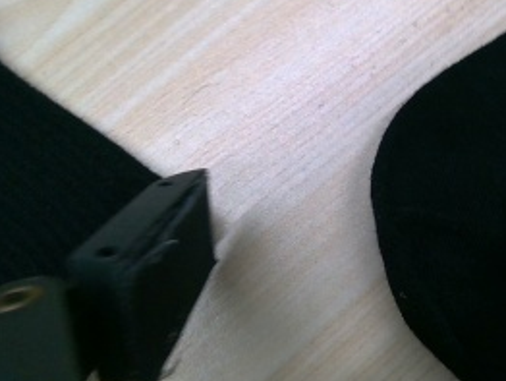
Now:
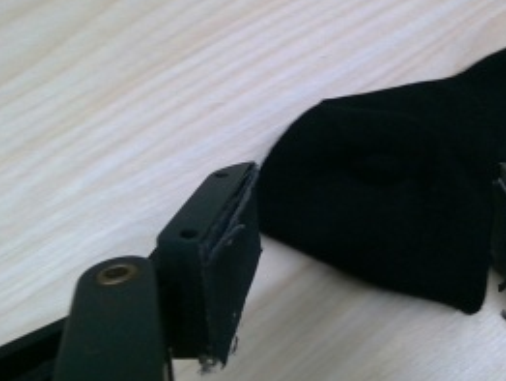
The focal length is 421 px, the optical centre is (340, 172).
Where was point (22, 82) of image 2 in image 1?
out of view
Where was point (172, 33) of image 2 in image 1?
out of view
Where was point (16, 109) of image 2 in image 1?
out of view
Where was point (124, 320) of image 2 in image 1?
on the gripper
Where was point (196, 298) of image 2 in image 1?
on the gripper
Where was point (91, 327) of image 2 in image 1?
on the gripper
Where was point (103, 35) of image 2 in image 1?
out of view
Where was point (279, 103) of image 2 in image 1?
out of view
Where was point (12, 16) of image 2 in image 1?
out of view
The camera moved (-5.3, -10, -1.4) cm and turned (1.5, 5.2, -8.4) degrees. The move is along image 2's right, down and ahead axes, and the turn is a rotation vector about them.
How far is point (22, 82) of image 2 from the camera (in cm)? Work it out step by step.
Match in image 1: out of view, so can't triangulate
Estimated depth: about 15.8 cm
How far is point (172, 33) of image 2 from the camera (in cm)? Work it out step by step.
Match in image 1: out of view, so can't triangulate
Estimated depth: about 17.2 cm
